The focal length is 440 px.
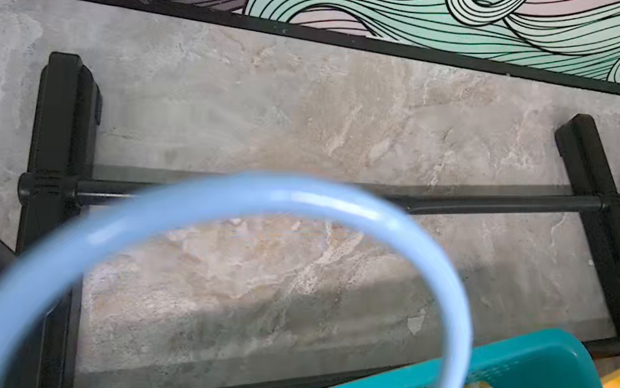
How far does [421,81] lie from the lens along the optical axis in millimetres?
532

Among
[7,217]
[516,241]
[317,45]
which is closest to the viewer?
[7,217]

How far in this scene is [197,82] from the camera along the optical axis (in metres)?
0.47

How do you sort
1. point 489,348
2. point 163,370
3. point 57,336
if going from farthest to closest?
point 163,370 > point 57,336 > point 489,348

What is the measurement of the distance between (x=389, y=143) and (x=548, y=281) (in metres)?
0.23

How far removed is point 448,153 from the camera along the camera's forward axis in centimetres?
49.3

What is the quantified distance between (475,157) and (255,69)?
263mm

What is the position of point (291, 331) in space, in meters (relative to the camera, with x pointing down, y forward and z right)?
(0.113, 0.380, -0.014)

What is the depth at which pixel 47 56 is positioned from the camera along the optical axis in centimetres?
45.4

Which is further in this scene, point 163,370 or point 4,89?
point 4,89

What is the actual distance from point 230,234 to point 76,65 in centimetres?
17.8

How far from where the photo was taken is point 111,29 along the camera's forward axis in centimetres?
47.9

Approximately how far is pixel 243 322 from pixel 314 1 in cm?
35.1

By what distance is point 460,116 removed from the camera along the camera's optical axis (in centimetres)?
52.1

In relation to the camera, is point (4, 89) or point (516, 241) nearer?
point (4, 89)

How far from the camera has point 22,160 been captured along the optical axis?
40.7 centimetres

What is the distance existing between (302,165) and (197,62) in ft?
0.48

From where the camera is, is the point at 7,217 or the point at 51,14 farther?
the point at 51,14

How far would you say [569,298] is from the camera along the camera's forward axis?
44.4 cm

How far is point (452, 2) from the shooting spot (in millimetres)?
536

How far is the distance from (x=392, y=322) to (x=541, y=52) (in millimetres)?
446

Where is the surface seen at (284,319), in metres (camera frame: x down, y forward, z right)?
(0.103, 0.384, -0.020)

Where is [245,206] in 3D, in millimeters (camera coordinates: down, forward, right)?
(2, 73, -10)
